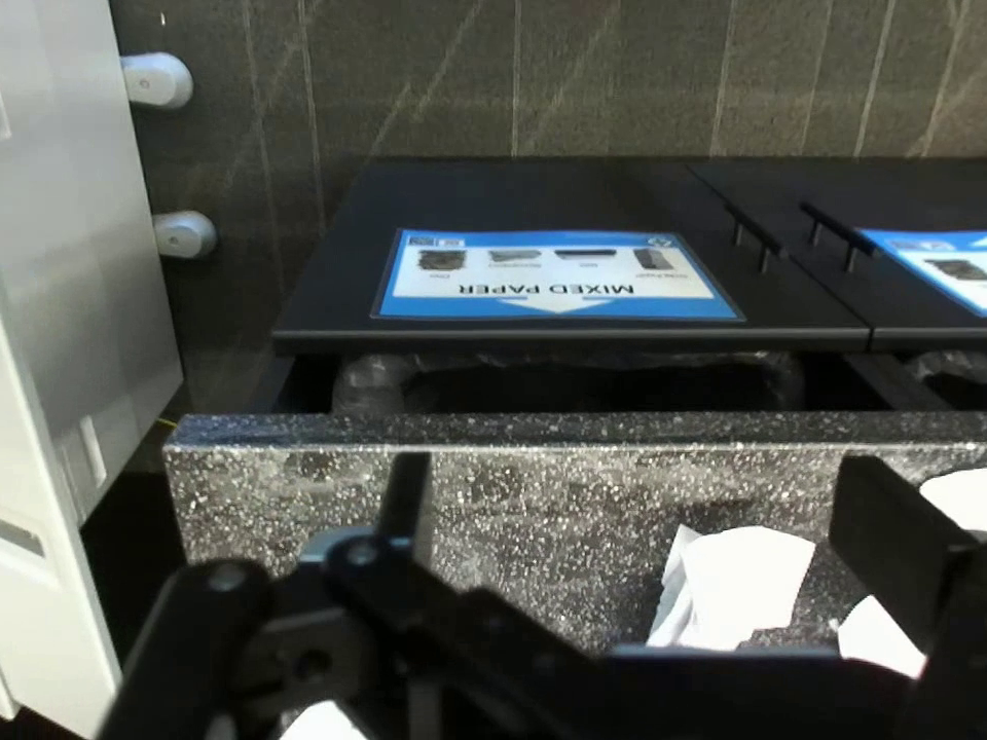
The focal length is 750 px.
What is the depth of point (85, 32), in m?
0.983
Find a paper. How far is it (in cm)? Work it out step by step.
Pixel: (733, 571)
Edges: (664, 576), (793, 607)
Size in pixels = √((793 - 664)² + (607 - 576)²) = 133 px
Actual size ≈ 7.5 cm
Depth = focal length × actual size / size in pixels = 750 × 7.5 / 133 = 42.3 cm
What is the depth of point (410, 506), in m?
0.126
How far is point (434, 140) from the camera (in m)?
1.171
